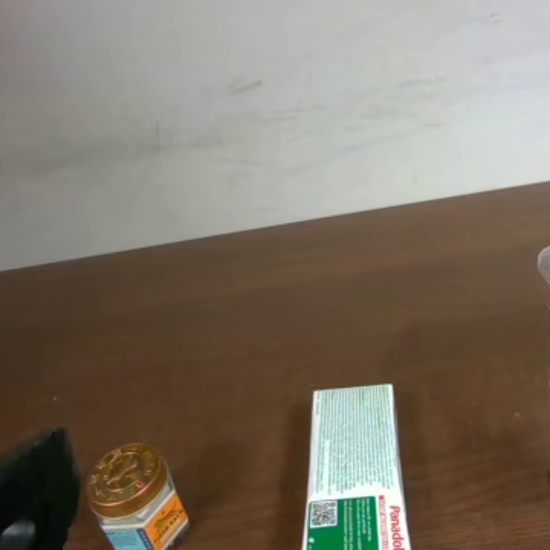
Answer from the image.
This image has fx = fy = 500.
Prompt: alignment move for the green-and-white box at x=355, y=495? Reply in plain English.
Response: To aim the arm at the green-and-white box, jog it 1 in to the right and 5 in down.

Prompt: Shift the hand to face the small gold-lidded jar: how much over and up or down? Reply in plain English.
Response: Lining up the fingers on the small gold-lidded jar means moving them 4 in to the left and 5 in down.

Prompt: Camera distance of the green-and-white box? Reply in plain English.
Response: The green-and-white box is at a depth of 10 in.

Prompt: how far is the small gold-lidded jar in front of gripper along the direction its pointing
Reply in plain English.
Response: Measured along the approach axis, the fingertips are short of the small gold-lidded jar by 4 in.

